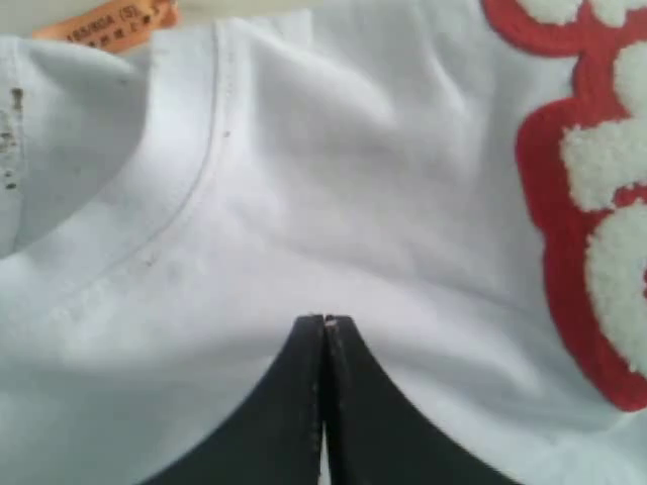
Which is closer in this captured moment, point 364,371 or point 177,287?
point 364,371

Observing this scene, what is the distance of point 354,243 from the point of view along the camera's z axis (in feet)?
0.555

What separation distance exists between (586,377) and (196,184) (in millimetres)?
144

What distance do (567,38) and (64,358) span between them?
0.213 m

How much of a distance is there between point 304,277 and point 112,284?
0.193 feet

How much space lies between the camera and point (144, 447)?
0.147 metres

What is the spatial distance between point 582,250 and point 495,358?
0.169 ft

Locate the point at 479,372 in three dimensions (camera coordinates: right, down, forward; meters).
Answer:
(0.051, 0.049, 0.163)

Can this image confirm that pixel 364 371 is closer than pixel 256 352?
Yes

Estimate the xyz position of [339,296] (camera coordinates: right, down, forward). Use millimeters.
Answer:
(6, 25, 163)

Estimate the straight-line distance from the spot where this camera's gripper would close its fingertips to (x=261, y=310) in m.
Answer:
0.042

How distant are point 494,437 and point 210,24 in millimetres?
169

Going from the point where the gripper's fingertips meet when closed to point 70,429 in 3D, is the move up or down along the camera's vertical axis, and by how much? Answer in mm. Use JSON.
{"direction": "down", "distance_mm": 29}

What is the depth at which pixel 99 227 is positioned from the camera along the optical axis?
0.509ft

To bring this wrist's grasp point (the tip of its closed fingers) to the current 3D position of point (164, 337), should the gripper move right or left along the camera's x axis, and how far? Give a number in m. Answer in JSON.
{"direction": "left", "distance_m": 0.049}

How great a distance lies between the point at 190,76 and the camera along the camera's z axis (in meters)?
0.171

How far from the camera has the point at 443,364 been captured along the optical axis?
16.2 centimetres

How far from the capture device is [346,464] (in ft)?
0.205

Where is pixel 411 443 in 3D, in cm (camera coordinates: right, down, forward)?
(1.2, 3.0, 6.8)

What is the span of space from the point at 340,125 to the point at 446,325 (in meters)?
0.077

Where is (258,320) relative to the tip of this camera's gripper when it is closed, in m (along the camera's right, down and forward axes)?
(-0.021, -0.001, 0.035)

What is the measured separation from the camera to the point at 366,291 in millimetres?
165

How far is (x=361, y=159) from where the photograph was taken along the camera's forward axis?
0.578 ft

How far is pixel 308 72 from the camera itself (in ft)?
0.579

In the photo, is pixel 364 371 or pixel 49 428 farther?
pixel 49 428
